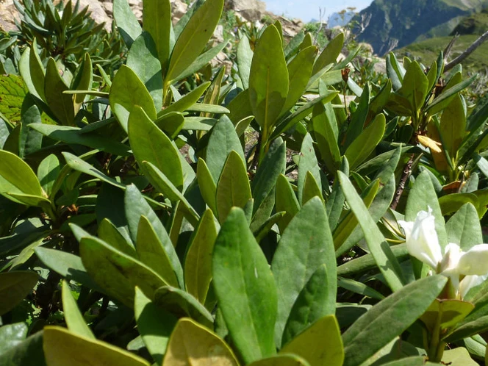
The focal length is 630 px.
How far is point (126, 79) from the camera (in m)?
0.500
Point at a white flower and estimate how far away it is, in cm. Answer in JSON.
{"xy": [453, 254], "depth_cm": 43.0}
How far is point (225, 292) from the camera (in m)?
0.373
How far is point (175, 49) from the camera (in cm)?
58.2
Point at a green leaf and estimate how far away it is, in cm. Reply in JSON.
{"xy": [245, 288], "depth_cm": 37.8}
